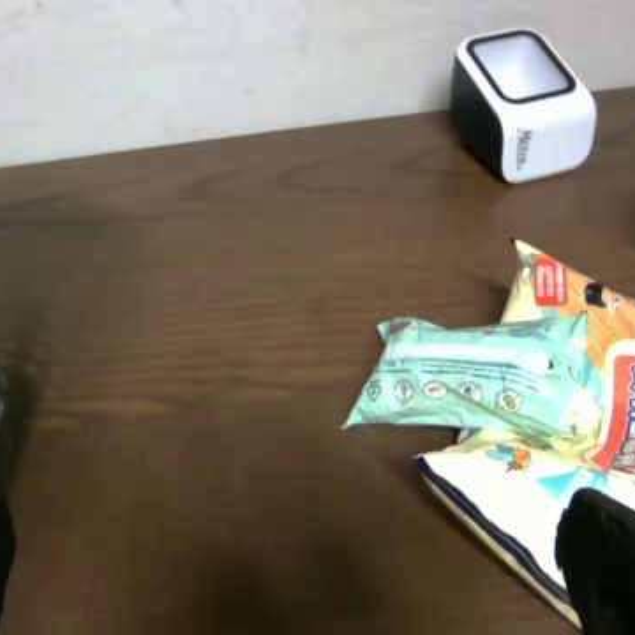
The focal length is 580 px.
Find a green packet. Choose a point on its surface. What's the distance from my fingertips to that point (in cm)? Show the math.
Where the fingertips would meet: pixel (275, 521), depth ≈ 9.5 cm
Green packet: pixel (494, 376), depth ≈ 28.3 cm
Forward = object depth - fingertip depth = 28.3 - 9.5 = 18.8 cm
Right of the fingertips ≈ 10.6 cm
Down from the fingertips ≈ -0.5 cm
Straight-line distance = √(forward² + right² + down²) = √(18.8² + 10.6² + (-0.5)²) = 21.6 cm
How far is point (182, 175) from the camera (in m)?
0.551
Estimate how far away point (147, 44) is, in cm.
53.2
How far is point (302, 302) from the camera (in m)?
0.407
